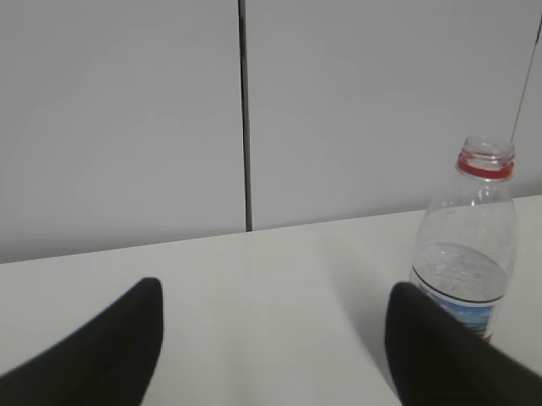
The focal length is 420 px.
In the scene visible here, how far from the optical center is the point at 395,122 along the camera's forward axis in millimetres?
562

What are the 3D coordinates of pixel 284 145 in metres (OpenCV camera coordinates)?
(0.017, -0.057, 0.538)

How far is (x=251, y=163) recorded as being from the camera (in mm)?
540

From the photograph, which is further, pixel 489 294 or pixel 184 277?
pixel 184 277

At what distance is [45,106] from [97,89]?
0.059m

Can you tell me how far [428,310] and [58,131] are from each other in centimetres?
47.6

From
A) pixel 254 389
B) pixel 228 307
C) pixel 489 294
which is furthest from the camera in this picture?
pixel 228 307

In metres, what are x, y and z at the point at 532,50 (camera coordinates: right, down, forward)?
(0.349, -0.185, 0.561)

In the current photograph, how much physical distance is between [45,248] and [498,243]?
515mm

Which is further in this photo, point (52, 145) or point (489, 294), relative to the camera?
point (52, 145)

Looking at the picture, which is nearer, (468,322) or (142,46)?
(468,322)

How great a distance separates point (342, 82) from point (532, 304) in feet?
1.060

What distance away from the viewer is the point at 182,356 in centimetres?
38.2

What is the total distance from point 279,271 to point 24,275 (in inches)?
11.75

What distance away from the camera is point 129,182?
51.9 cm

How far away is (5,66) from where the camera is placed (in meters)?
0.429

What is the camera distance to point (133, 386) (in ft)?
0.306

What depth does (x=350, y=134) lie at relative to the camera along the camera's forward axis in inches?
21.84

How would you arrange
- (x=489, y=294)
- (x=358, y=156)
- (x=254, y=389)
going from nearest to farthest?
(x=489, y=294) → (x=254, y=389) → (x=358, y=156)

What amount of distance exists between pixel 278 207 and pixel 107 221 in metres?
0.224

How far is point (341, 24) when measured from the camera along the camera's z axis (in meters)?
0.483

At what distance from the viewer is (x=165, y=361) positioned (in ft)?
1.235

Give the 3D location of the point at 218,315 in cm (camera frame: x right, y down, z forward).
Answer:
(-5.4, 13.0, 42.9)
